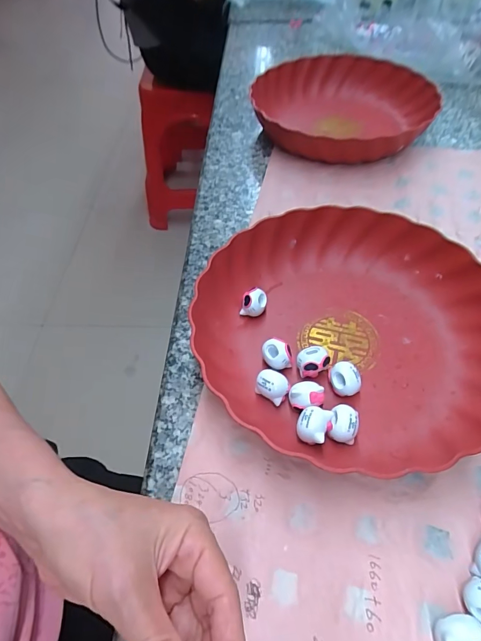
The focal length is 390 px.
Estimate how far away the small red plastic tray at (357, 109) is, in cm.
53.9
